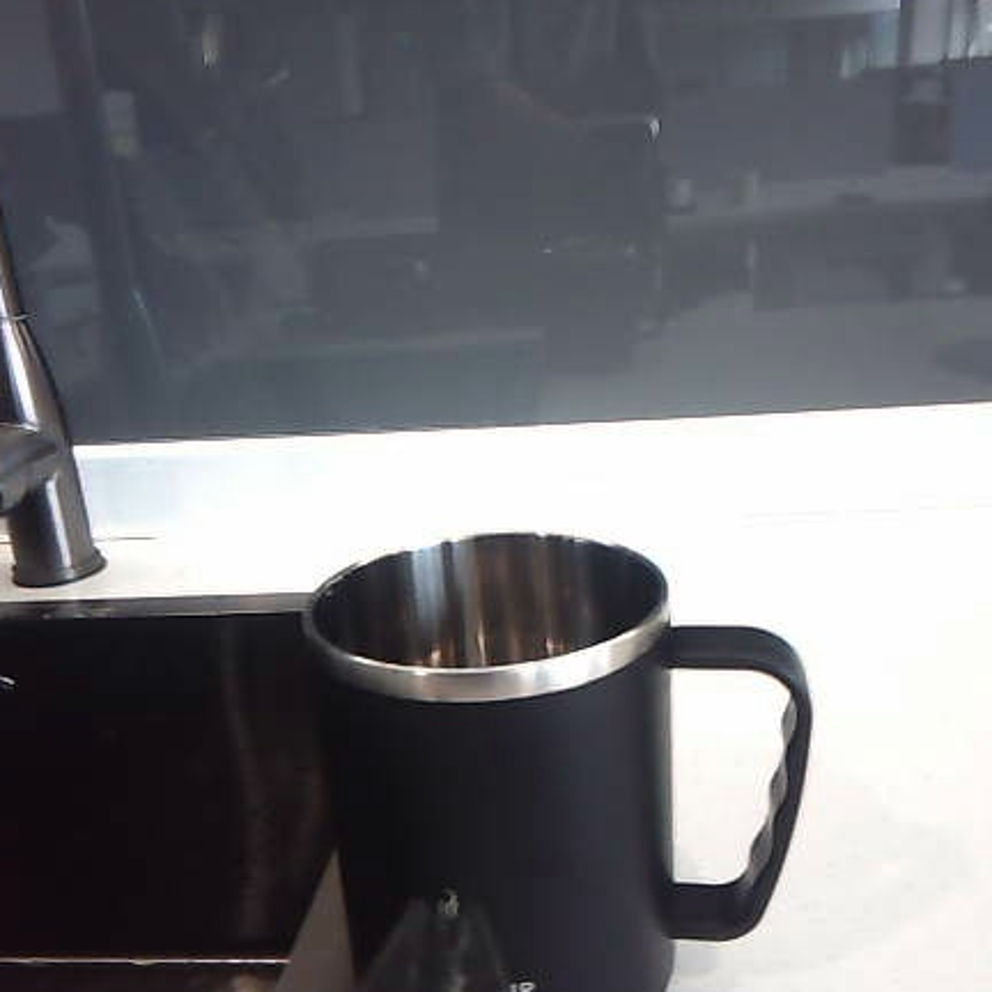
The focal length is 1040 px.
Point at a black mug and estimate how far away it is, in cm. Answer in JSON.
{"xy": [494, 673], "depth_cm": 20.2}
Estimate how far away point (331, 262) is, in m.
0.597
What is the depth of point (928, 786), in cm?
34.9
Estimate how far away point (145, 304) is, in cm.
61.0
